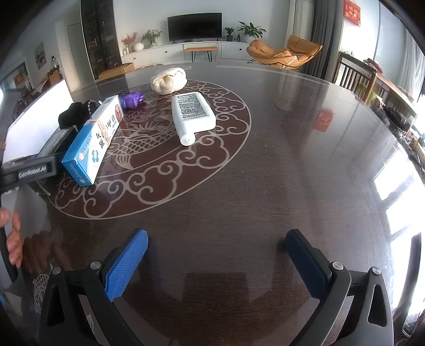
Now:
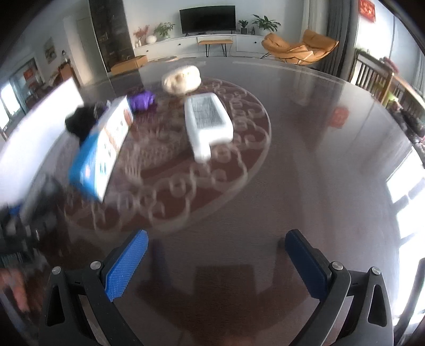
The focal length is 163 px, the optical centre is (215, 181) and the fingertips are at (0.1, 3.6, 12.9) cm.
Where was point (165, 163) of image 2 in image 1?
[153, 152]
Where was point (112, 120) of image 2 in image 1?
[105, 114]
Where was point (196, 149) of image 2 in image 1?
[182, 138]
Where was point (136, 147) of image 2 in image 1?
[126, 141]
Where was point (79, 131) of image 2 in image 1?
[72, 125]
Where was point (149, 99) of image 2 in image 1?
[138, 98]
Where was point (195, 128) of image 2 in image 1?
[182, 120]
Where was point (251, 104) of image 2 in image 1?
[233, 101]
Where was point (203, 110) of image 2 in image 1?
[189, 106]
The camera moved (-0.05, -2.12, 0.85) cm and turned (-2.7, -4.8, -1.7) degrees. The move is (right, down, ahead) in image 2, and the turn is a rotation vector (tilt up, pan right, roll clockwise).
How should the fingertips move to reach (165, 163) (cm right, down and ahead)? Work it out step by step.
In image 1: (153, 152)
Lens distortion: small
Without the rotation = (153, 152) rotated by (2.7, 4.8, 1.7) degrees = (169, 143)
Shift in y = 143 − 163 = -20 px
Pixels from centre = 143 − 181 = -38 px
Depth = (focal length × move down − pixels from centre × move ahead) / shift = (163 × (-2.12) − (-38) × 0.85) / (-20) = (-345.56 − (-32.3)) / (-20) = -313.26 / (-20) = 15.7 cm
Right of the camera ≈ -5.0 cm
Down from the camera ≈ -1.8 cm
From the fingertips = (right, down, depth) − fingertips = (-5.0, -1.8, 15.7) − (0.1, 3.6, 12.9) = (-5.1, -5.4, 2.8) cm
Between the fingers? no
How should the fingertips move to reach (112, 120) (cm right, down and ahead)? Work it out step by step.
In image 1: (105, 114)
Lens distortion: too large to triangulate
Estimated depth ≈ 14.7 cm
Right of the camera ≈ -11.5 cm
Down from the camera ≈ -6.8 cm
From the fingertips = (right, down, depth) − fingertips = (-11.5, -6.8, 14.7) − (0.1, 3.6, 12.9) = (-11.6, -10.4, 1.8) cm
Between the fingers? no
